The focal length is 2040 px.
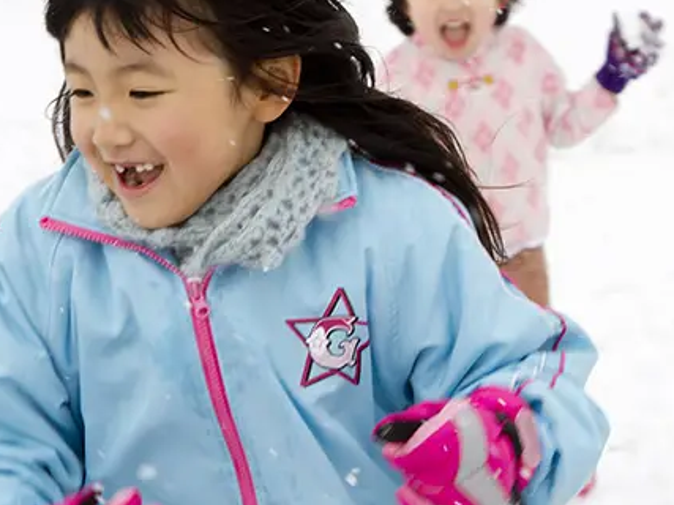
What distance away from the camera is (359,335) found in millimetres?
2252

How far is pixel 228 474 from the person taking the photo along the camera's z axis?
224 centimetres

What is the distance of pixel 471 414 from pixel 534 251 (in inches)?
118

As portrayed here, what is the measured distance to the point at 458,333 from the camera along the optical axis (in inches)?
88.6

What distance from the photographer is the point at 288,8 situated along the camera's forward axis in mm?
2323

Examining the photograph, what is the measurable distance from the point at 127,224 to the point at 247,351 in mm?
191

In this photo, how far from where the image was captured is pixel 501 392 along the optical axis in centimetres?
214

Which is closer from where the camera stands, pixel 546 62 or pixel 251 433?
pixel 251 433

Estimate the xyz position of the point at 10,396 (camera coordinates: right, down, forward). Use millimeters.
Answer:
(-345, 153, 2212)

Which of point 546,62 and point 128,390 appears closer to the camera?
point 128,390

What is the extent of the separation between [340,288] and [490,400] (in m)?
0.23

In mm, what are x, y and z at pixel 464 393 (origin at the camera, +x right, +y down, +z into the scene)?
(138, 152, 2203)

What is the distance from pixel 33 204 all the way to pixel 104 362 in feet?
0.68

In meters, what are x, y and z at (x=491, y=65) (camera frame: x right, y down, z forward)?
(0.37, -0.45, 4.90)

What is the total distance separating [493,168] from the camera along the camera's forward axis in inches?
193

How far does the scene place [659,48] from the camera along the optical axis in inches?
198

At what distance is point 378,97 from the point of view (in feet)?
8.09

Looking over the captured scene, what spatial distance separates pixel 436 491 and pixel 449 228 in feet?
1.16

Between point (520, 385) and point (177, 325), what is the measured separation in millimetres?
373

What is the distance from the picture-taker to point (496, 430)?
2.06 m

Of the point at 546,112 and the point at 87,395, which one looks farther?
the point at 546,112
